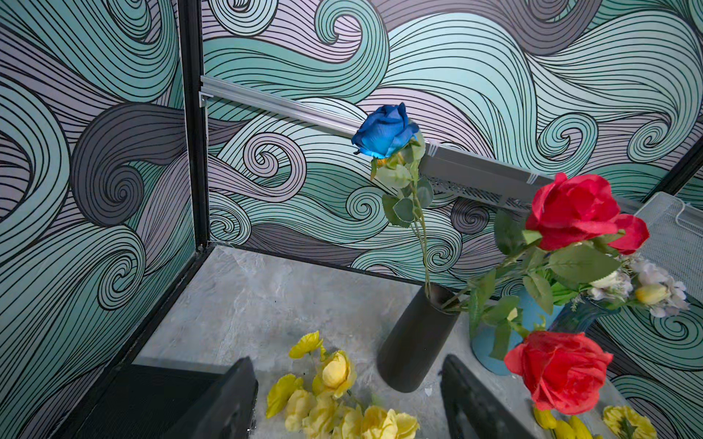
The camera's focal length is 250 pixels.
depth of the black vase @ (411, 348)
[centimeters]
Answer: 44.3cm or so.
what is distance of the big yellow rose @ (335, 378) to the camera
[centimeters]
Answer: Somewhere near 43.3cm.
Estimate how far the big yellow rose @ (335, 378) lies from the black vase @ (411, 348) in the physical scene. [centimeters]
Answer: roughly 14.3cm
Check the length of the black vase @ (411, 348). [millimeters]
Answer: Around 219mm long.
